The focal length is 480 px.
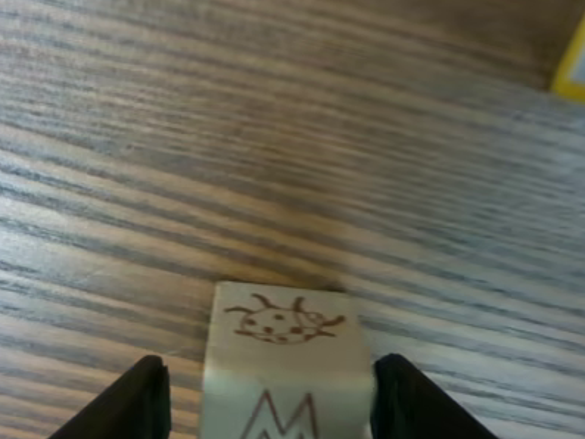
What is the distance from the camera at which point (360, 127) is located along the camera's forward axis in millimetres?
95

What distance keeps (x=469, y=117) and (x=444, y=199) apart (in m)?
0.02

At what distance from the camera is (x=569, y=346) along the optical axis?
0.394 ft

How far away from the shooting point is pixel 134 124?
0.304 ft

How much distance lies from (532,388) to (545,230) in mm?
45

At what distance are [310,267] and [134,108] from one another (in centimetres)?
5.0

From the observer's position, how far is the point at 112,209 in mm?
99

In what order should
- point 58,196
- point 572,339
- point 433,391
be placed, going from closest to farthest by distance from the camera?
point 433,391 → point 58,196 → point 572,339

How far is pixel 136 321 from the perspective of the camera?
0.11m

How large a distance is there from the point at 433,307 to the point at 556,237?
0.03m

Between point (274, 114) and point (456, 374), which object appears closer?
point (274, 114)

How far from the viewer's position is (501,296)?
11.3 cm

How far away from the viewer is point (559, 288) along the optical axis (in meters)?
0.11

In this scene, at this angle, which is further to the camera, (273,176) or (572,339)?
(572,339)

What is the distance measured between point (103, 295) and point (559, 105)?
10.5 cm

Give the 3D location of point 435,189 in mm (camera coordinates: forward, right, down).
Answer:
(101, 30, -6)

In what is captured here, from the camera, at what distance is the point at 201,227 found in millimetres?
102

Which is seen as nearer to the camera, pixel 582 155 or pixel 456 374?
pixel 582 155

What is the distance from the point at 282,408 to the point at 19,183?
0.07 metres

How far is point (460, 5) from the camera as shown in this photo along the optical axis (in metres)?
0.09

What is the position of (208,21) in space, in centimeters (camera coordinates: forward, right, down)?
(8.6, -1.5, -3.6)

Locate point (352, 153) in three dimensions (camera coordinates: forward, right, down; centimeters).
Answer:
(9.8, 1.2, -1.3)

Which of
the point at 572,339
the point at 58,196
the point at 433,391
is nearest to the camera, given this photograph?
the point at 433,391
